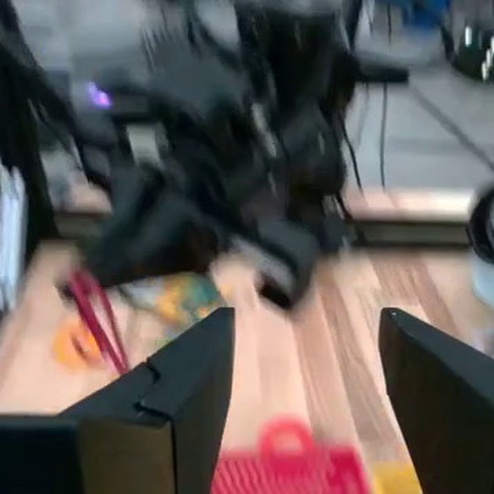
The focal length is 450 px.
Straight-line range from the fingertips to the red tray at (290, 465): 0.290 m.
